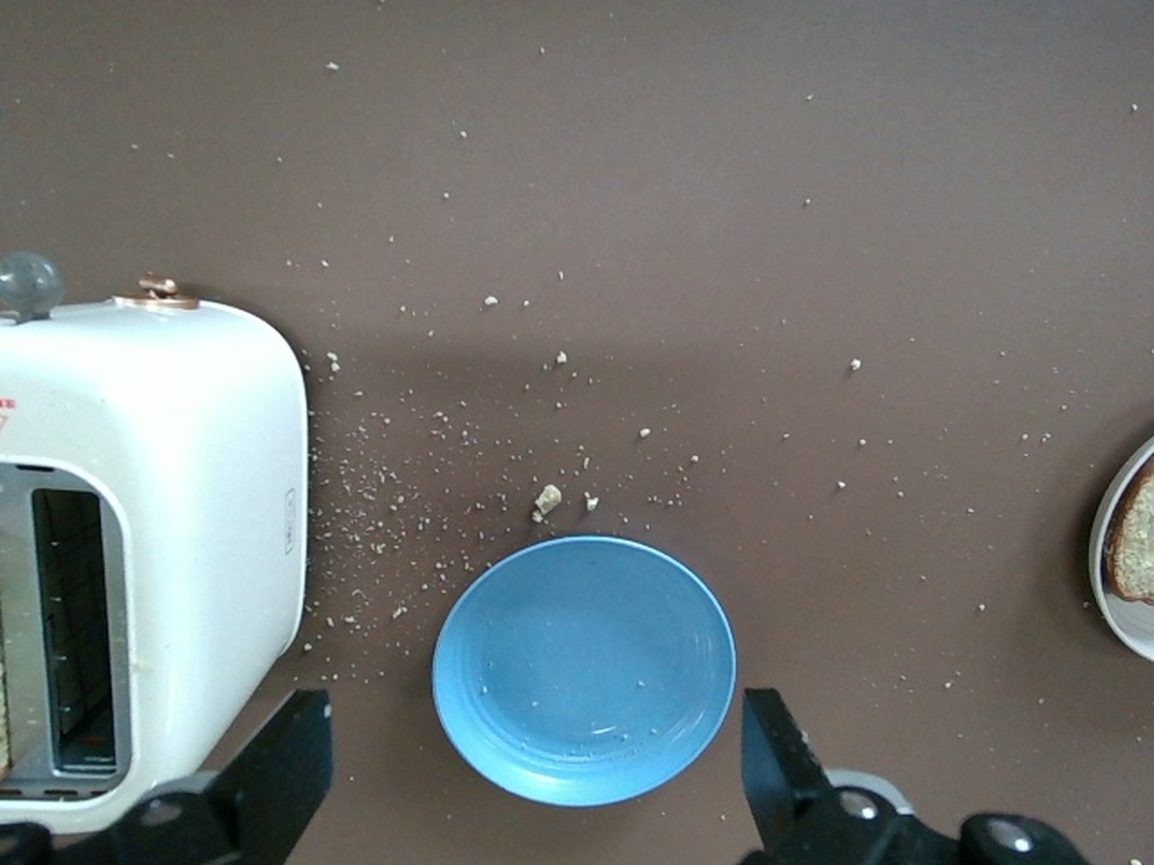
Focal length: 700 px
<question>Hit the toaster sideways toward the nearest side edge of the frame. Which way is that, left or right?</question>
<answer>Left</answer>
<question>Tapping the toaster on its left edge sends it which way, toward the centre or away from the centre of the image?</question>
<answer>Toward the centre</answer>
